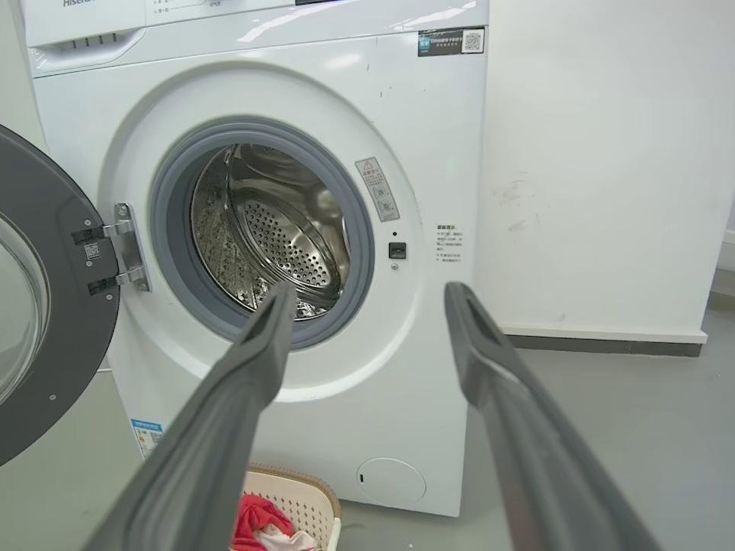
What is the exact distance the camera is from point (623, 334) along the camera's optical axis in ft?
3.43

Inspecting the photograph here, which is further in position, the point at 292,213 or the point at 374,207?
the point at 292,213

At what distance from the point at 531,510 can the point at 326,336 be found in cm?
51.5

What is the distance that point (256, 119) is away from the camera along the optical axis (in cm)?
47.0

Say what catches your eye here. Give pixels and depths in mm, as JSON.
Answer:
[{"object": "white washing machine", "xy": [382, 100], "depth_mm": 413}, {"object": "white wall", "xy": [612, 152], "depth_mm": 896}]

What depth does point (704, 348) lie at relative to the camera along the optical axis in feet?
3.49

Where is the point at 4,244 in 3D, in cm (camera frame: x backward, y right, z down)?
(-42.6, -43.0, -3.7)

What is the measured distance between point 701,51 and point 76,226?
1225 mm

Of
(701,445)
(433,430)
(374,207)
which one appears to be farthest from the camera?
(701,445)

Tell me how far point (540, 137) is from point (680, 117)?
0.30 m

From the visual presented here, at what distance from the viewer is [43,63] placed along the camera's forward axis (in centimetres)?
48.0

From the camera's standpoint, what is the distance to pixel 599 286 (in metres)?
1.02

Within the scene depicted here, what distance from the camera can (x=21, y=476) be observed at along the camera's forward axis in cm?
76.0

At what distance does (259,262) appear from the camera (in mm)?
967

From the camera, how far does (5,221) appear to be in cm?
42.8

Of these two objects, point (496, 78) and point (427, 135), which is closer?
point (427, 135)

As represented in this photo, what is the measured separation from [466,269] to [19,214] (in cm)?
54.5

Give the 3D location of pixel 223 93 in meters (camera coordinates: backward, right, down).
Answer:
(-0.464, -0.180, -0.228)
